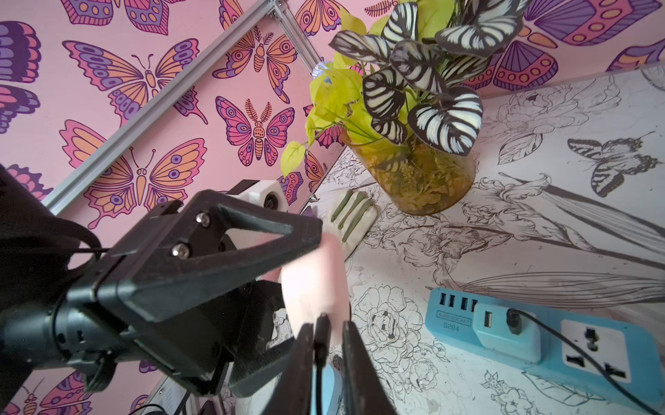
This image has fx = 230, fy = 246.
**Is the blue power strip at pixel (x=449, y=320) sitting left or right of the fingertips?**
right

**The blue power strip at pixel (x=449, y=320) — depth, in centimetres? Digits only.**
24.9

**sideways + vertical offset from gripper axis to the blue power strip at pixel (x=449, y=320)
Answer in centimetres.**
12.9 to the right and 12.8 down

